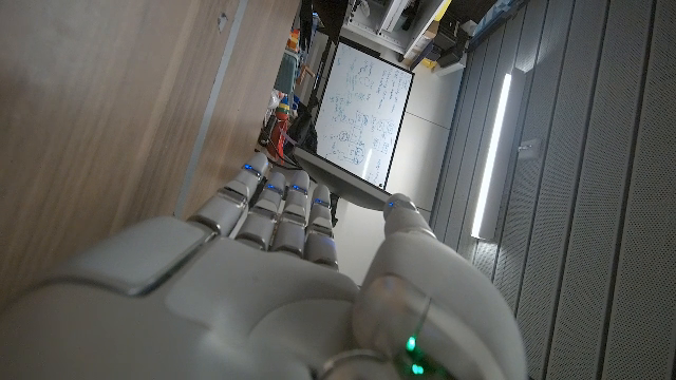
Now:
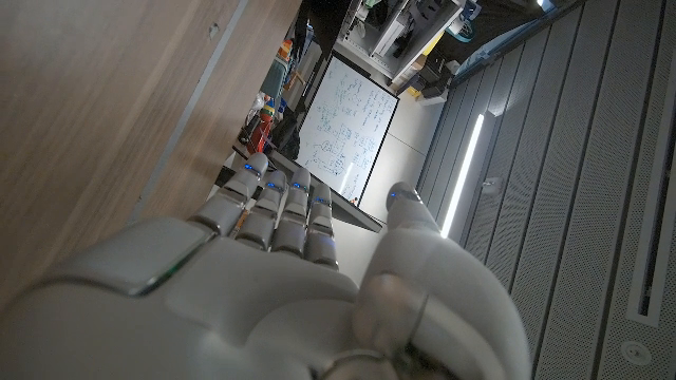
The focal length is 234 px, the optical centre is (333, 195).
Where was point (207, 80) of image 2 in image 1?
[222, 80]
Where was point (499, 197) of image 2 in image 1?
[539, 162]
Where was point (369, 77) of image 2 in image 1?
[379, 57]
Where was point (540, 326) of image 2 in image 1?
[605, 296]
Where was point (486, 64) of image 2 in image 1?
[507, 17]
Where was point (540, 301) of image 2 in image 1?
[602, 268]
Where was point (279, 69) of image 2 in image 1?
[290, 61]
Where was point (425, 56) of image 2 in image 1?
[437, 22]
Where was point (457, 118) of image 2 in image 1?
[480, 83]
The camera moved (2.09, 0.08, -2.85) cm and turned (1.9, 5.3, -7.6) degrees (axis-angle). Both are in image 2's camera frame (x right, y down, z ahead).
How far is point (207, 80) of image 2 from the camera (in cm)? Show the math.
Same point in image 1: (222, 80)
Lens distortion: small, but non-square pixels can throw off triangulation
Estimated depth ≈ 29.1 cm
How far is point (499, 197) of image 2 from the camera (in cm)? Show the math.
Same point in image 1: (539, 162)
Lens distortion: small
Corrected for the turn = (539, 162) rotated by (-1.9, -5.3, 7.6) degrees = (505, 196)
Disparity in x = 505 - 499 = 6 px, too small to triangulate
Estimated depth ≈ 162.1 cm
